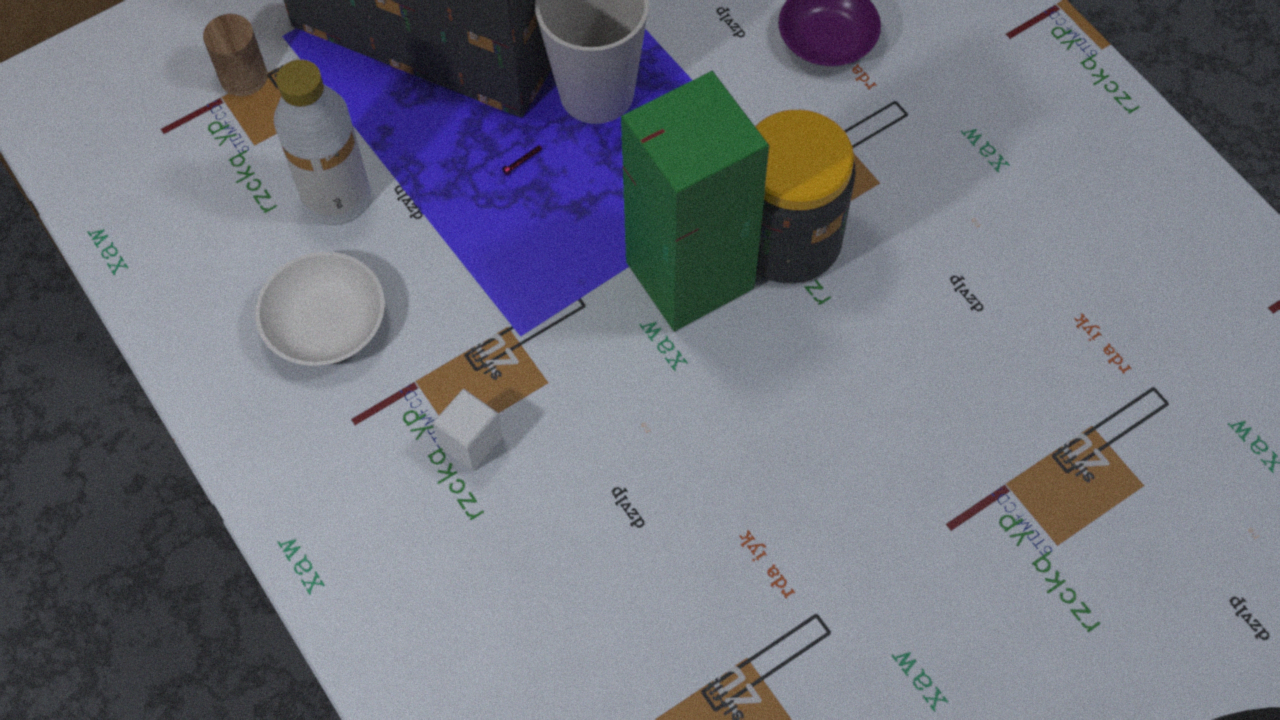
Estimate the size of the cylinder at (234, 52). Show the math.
Actual span: about 6.4 cm
Opposite edges: (221, 15), (249, 94)
Span in pixels = sqrt((249 - 221)^2 + (94 - 15)^2) = 84 px
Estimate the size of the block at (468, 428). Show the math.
Actual span: about 4.4 cm
Opposite edges: (448, 452), (488, 406)
Span in pixels = sqrt((488 - 448)^2 + (452 - 406)^2) = 61 px
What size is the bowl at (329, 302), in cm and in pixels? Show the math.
Actual span: about 9.2 cm
Opposite edges: (261, 337), (377, 279)
Span in pixels = sqrt((377 - 261)^2 + (337 - 279)^2) = 130 px
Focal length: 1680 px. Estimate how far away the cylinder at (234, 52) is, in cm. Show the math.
Distance = focal length * actual span / span in pixels = 1680 * 6.4 / 84 = 128.0 cm
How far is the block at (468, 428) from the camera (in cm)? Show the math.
Distance = focal length * actual span / span in pixels = 1680 * 4.4 / 61 = 121.2 cm
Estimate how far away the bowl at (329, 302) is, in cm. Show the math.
Distance = focal length * actual span / span in pixels = 1680 * 9.2 / 130 = 118.9 cm
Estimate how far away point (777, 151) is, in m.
1.15
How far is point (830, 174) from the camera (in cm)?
113.9
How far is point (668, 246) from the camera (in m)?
1.12
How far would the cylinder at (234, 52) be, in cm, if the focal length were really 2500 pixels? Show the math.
Distance = focal length * actual span / span in pixels = 2500 * 6.4 / 84 = 190.5 cm
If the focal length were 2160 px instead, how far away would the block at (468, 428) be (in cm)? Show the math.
Distance = focal length * actual span / span in pixels = 2160 * 4.4 / 61 = 155.8 cm
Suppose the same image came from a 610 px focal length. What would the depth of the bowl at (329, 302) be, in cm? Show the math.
Distance = focal length * actual span / span in pixels = 610 * 9.2 / 130 = 43.2 cm
